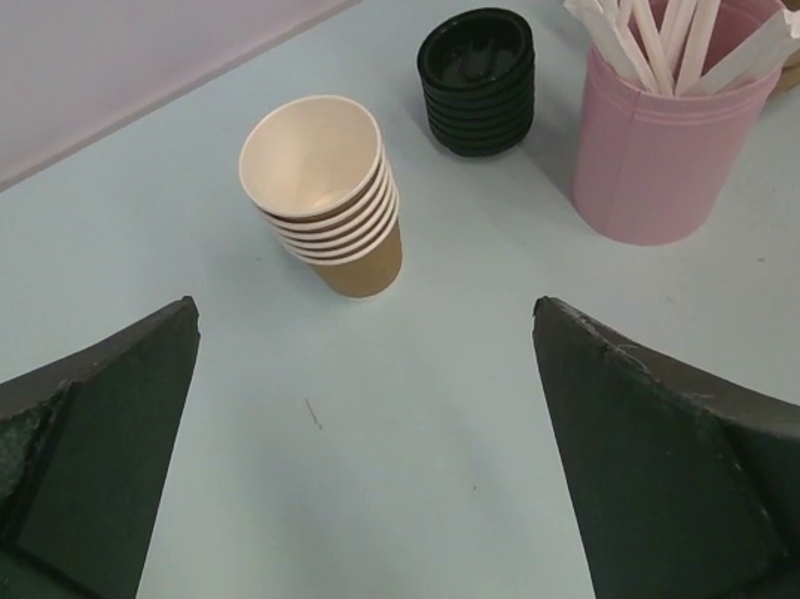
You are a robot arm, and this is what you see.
On which side, left or right, of the fingers is the pink cup at pixel 656,153?

right

Tell me whether the jaws would still fall short of the pink cup at pixel 656,153 once pushed 3.9 in along their axis.

yep

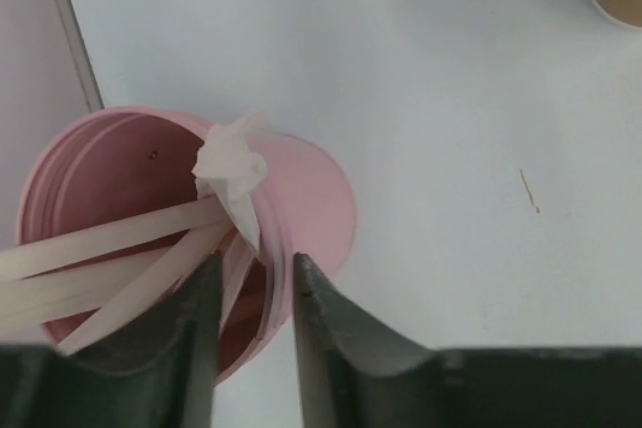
On which side, left or right, of the fingers is the pink cup at pixel 122,164?

left

Tell me whether the jaws would still fall short of the pink cup at pixel 122,164 once pushed 5 in along their axis.

nope

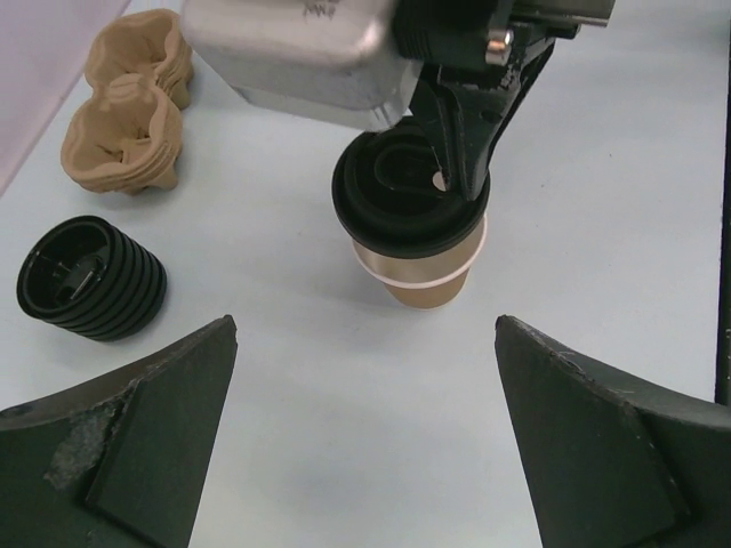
On which side, left or right, of the fingers is the tan cup at pixel 427,282?

right

Tell me whether the jaws would still fall short of the tan cup at pixel 427,282 once pushed 2 in along their axis.

yep

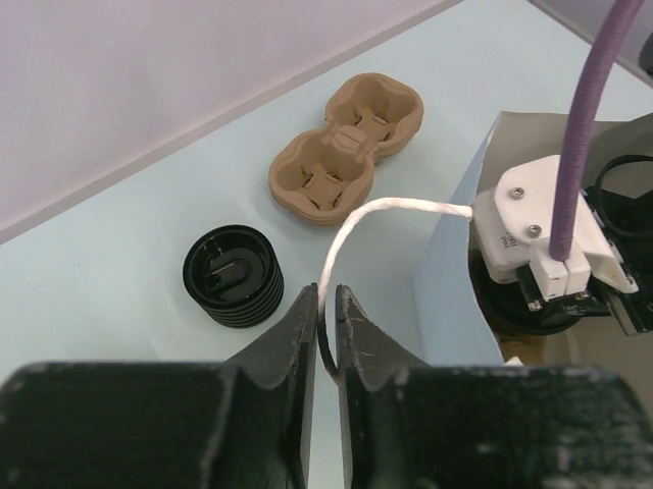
On which side, left or right, of the fingers is the round black plastic lid at pixel 232,272?

left

Tell me whether the jaws would still fall short of the round black plastic lid at pixel 232,272 once pushed 8.8 in along their axis.

nope

